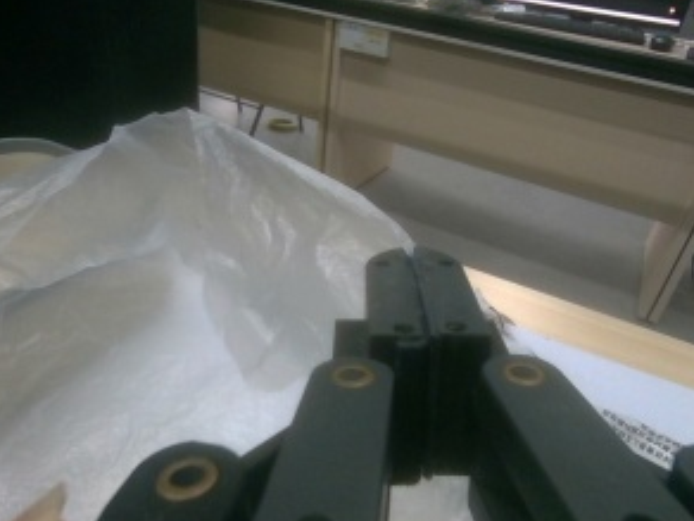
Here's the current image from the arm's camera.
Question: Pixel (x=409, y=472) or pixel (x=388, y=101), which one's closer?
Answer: pixel (x=409, y=472)

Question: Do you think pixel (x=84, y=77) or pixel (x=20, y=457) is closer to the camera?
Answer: pixel (x=20, y=457)

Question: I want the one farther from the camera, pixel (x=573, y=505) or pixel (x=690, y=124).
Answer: pixel (x=690, y=124)

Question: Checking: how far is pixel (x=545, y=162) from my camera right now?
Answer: roughly 5.1 ft

